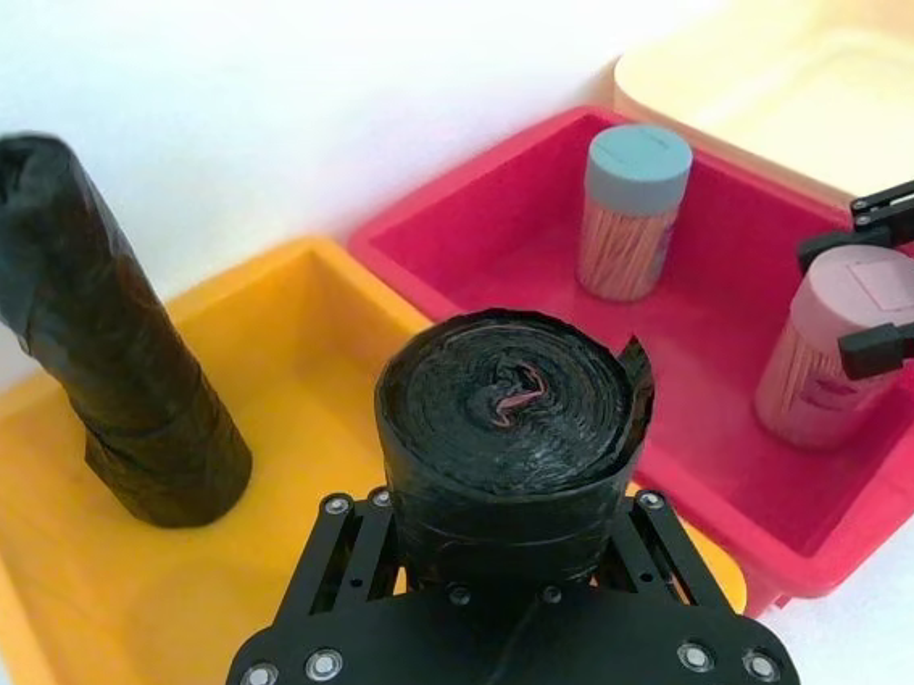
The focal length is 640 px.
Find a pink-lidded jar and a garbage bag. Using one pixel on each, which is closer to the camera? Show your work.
Pink-lidded jar: pixel (859, 289), depth ≈ 24.1 cm
Garbage bag: pixel (45, 258), depth ≈ 17.4 cm
Compare the depths: 17.4 < 24.1
Answer: garbage bag
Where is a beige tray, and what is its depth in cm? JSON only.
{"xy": [842, 97], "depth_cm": 48.3}
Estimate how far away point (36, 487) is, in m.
0.251
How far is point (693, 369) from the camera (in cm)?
32.5
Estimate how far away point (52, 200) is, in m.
0.168
